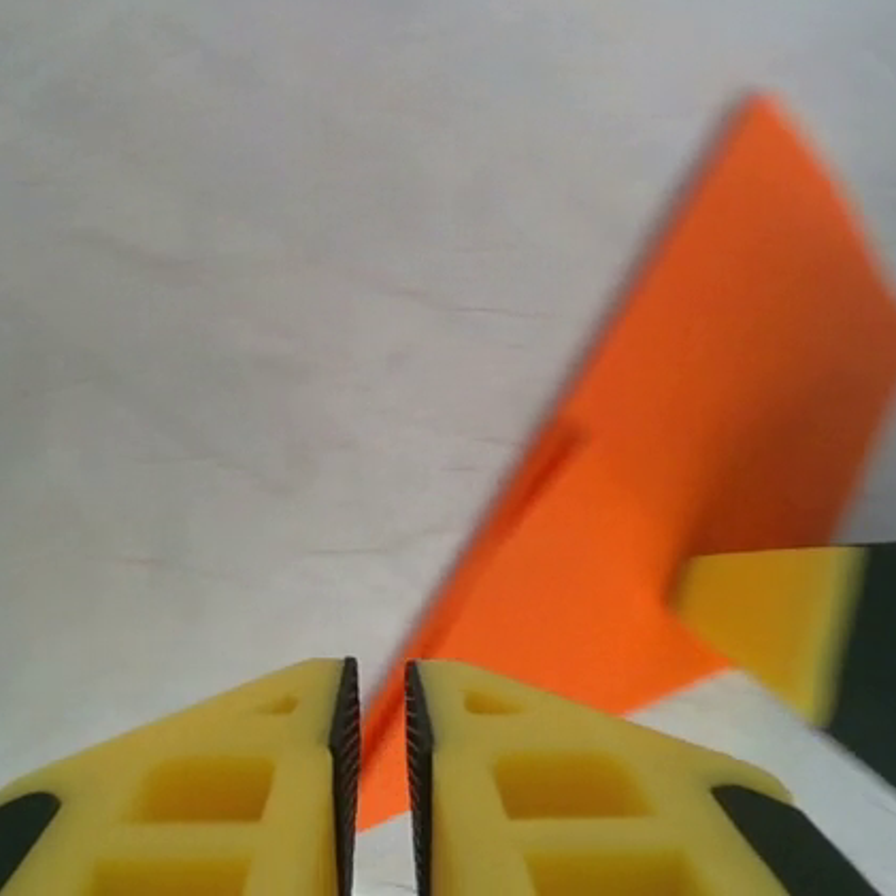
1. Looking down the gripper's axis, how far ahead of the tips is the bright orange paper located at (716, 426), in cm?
10.6
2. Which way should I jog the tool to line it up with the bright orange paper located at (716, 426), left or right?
right
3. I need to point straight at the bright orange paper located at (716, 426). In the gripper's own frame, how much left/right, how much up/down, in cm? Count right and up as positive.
(8.0, -2.3)
